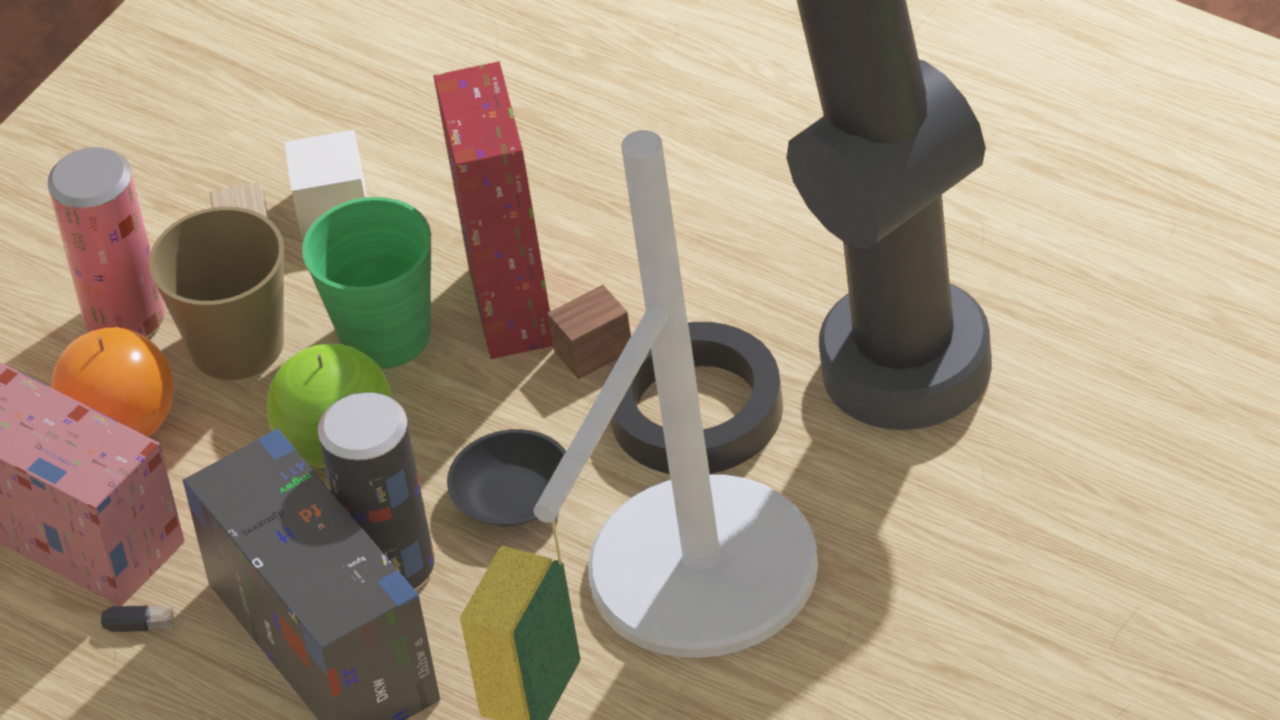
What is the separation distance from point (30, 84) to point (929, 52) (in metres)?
1.497

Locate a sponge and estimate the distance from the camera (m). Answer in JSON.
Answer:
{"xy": [520, 636], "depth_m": 2.896}

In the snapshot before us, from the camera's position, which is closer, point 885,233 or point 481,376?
point 885,233

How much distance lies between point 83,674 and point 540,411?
33.4cm

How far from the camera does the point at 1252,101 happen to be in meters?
3.394

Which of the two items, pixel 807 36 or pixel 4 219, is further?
pixel 4 219

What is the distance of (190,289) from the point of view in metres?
3.329

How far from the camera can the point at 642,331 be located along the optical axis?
297.0 cm

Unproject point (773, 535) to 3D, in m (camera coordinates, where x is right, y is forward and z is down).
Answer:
(0.081, 3.164, 0.106)

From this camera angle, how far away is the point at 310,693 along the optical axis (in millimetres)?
3105

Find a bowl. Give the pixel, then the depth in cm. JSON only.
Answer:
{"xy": [503, 476], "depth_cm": 323.3}

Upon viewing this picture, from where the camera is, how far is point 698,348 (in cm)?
327.3

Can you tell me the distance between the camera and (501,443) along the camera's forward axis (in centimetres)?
324.0

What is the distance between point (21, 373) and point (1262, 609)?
76.9 cm

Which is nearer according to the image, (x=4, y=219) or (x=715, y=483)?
(x=715, y=483)

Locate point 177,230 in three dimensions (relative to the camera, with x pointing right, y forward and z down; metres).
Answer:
(-0.292, 3.303, -0.082)

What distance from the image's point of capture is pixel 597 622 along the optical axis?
10.334ft

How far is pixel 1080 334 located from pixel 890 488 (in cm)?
17.0

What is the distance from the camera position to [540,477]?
322.9cm
